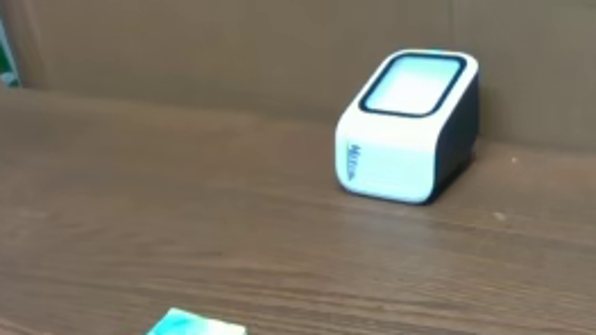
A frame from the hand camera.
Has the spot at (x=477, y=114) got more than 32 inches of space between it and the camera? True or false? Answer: False
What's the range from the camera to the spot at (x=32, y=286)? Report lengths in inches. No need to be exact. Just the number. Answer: 21
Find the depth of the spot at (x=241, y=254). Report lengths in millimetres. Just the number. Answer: 534
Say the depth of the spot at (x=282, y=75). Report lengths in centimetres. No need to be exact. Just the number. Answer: 79
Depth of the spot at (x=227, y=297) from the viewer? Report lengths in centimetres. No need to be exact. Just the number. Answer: 49
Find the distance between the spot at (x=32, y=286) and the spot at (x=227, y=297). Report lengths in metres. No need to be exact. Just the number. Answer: 0.15
